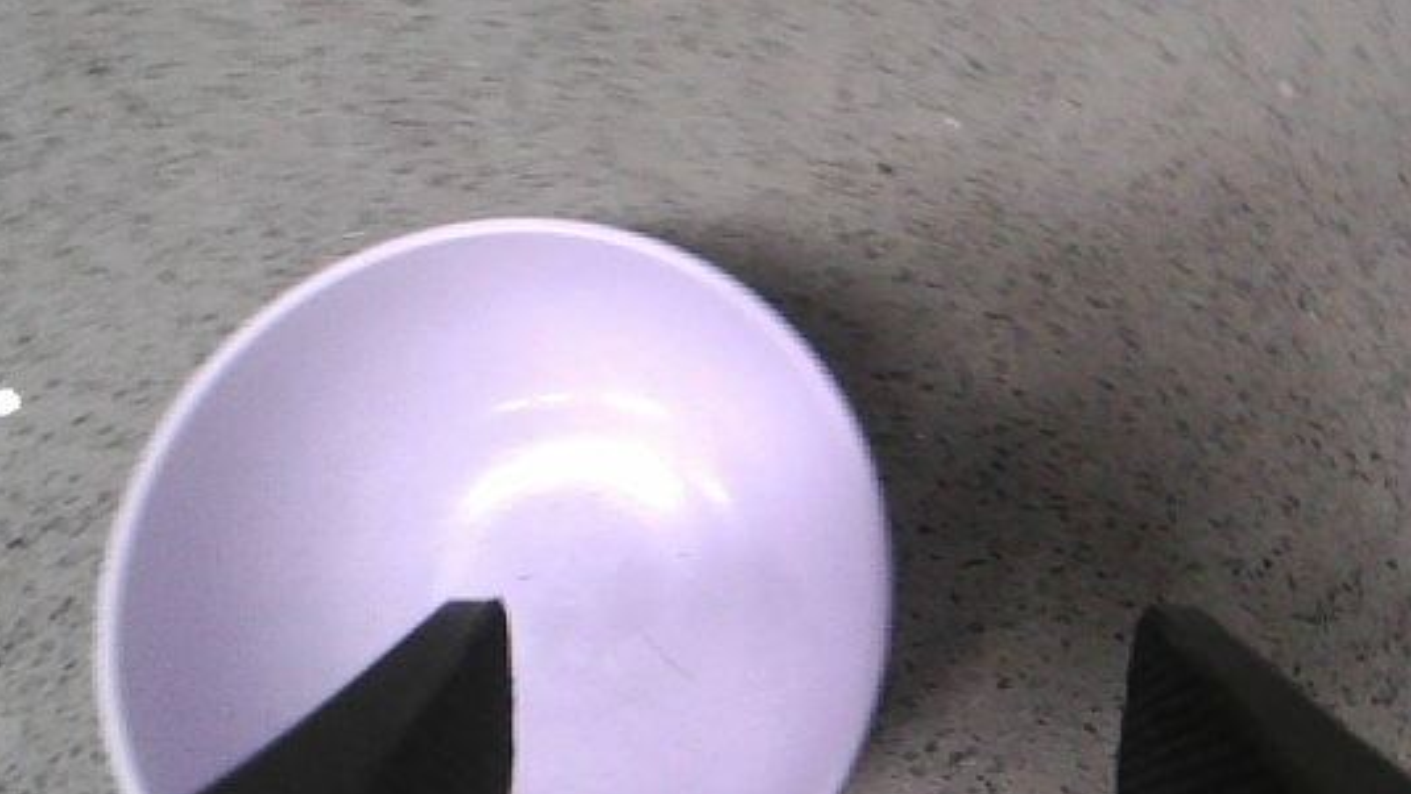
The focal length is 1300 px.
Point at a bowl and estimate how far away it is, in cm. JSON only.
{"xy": [544, 415], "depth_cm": 27.4}
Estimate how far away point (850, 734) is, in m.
0.226
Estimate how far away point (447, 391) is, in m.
0.265
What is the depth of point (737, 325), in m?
0.252
